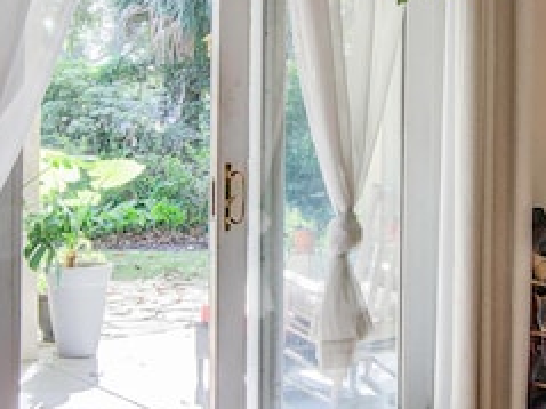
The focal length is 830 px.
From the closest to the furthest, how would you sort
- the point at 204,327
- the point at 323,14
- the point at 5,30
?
1. the point at 5,30
2. the point at 323,14
3. the point at 204,327

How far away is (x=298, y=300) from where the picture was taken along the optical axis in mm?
2798

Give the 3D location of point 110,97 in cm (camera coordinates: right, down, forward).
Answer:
(-98, -67, 526)

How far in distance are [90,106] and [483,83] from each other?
9.69 feet

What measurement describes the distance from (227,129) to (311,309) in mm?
679

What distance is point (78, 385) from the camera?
14.0ft

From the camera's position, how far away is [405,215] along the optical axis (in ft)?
10.1

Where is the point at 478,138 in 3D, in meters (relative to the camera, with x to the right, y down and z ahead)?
(0.76, -0.24, 2.98)

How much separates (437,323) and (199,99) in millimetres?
2677

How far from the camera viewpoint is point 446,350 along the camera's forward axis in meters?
3.05

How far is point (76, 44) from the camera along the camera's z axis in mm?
5023

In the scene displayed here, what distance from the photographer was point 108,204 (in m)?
5.44

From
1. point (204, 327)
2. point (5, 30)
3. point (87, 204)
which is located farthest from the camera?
point (87, 204)

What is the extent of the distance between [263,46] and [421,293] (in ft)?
3.72

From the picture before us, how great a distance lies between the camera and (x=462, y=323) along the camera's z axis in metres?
2.98

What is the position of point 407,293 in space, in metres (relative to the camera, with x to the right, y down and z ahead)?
(0.51, 0.34, 3.11)

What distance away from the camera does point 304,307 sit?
9.20ft

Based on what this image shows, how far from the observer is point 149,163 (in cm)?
546

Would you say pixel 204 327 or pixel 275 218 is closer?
pixel 275 218

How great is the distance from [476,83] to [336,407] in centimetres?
127

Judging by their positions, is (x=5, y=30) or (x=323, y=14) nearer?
(x=5, y=30)

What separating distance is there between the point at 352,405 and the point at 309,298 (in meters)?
0.48

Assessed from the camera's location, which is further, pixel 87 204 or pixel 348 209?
pixel 87 204
